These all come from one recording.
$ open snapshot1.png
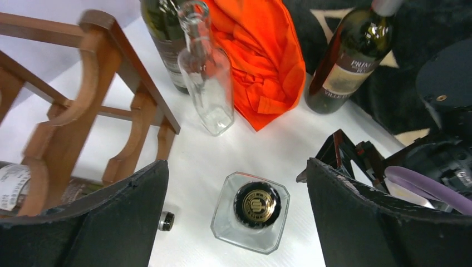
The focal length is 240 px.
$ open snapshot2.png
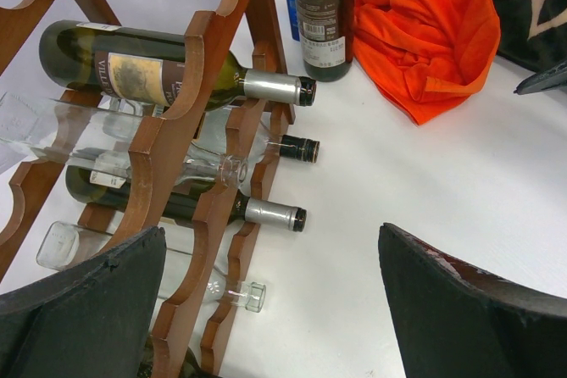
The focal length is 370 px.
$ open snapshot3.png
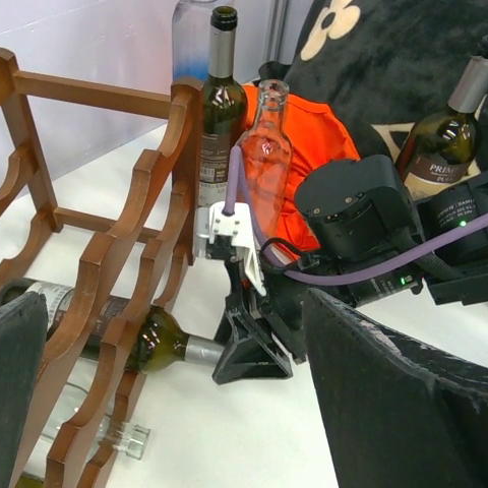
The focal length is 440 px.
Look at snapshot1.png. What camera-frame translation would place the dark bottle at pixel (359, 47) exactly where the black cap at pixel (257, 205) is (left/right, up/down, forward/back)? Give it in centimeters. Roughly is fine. Left 14 centimeters, down 15 centimeters, back 16 centimeters
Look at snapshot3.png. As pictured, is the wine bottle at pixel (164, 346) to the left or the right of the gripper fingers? Left
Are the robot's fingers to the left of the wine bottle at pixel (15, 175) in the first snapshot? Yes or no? No
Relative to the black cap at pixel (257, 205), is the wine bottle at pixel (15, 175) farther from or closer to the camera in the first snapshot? Farther
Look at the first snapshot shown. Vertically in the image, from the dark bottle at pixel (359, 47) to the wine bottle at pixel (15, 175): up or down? Down
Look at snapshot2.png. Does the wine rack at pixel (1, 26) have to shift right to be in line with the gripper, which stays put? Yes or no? Yes
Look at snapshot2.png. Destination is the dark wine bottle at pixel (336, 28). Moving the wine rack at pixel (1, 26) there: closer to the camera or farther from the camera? Farther
